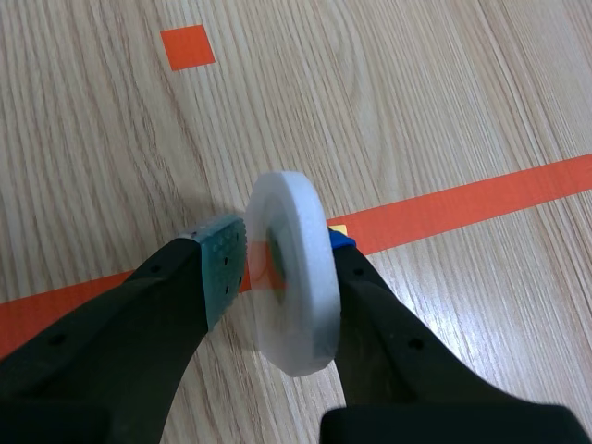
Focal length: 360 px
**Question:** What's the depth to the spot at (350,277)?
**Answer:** Roughly 8.6 centimetres.

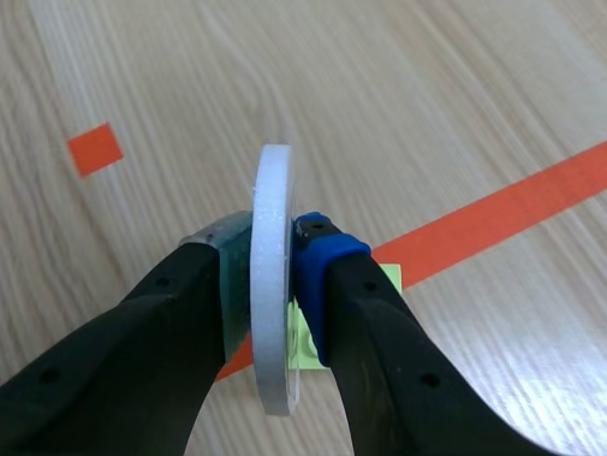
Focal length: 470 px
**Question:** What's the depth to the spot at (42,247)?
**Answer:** Roughly 19.3 centimetres.

